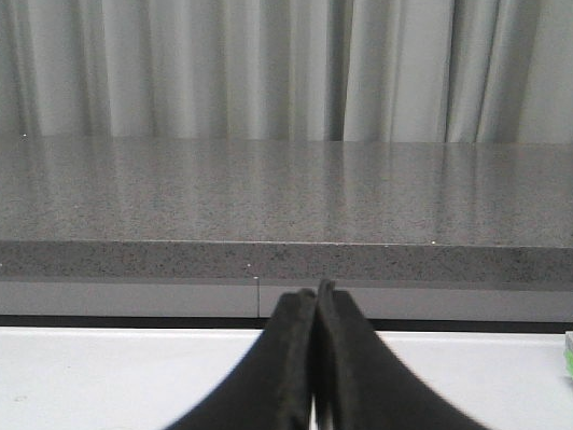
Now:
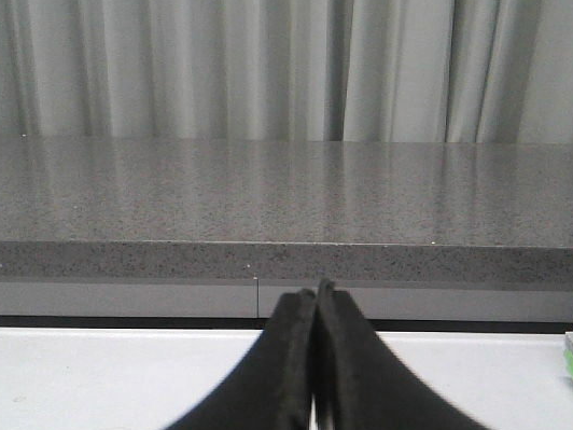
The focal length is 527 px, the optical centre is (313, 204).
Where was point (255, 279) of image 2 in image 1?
[256, 279]
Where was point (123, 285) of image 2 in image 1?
[123, 284]
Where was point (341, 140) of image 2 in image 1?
[342, 140]
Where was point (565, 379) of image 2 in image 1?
[566, 379]
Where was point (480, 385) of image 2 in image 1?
[481, 384]
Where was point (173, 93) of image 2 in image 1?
[174, 93]
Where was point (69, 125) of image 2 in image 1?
[69, 125]
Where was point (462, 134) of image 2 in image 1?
[462, 133]
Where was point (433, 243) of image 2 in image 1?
[433, 242]
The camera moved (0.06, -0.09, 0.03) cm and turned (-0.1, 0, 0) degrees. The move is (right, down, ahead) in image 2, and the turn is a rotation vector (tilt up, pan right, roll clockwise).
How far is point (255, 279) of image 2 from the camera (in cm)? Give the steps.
Same point in image 1: (256, 279)
Lens distortion: small
With the camera's turn undone = (256, 279) rotated by (0.1, 0, 0) degrees = (256, 278)
Disparity in x = 256 - 255 = 1 px, too small to triangulate
Depth by eye ≈ 53.3 cm
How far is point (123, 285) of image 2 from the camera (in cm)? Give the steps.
Same point in image 1: (123, 284)
Lens distortion: small
With the camera's turn undone = (123, 284) rotated by (0.1, 0, 0) degrees = (123, 283)
Disparity in y = 283 - 285 = -2 px, too small to triangulate
Depth by eye ≈ 54.3 cm
